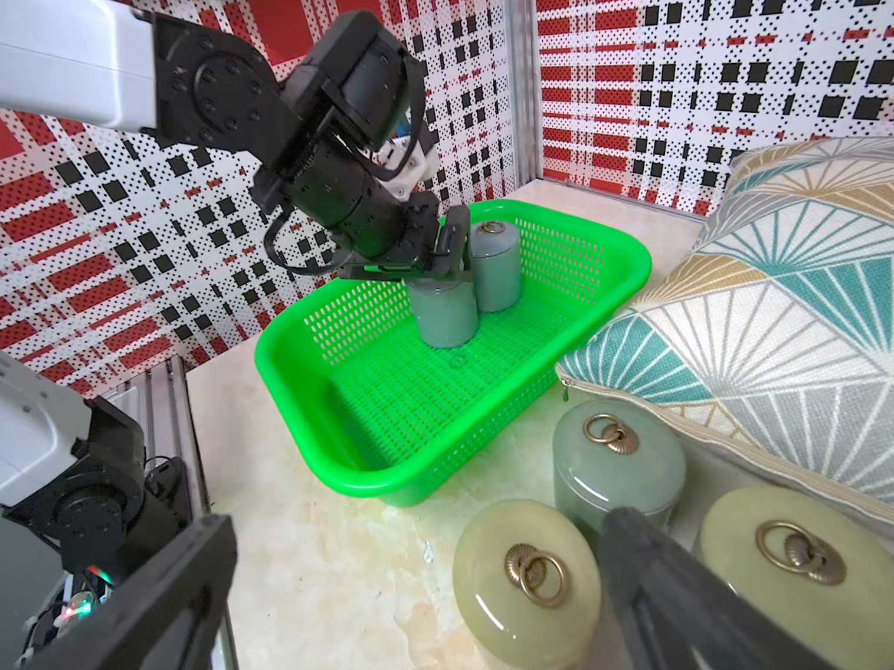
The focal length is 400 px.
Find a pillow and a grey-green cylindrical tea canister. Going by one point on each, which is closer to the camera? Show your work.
Pillow: at (797, 346), depth ≈ 22.9 cm
Grey-green cylindrical tea canister: at (494, 243), depth ≈ 47.4 cm
Depths: 22.9 < 47.4
Answer: pillow
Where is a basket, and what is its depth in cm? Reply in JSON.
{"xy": [392, 407], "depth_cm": 44.1}
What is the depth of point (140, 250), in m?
0.52
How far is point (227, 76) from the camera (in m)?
0.22
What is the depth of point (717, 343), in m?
0.25
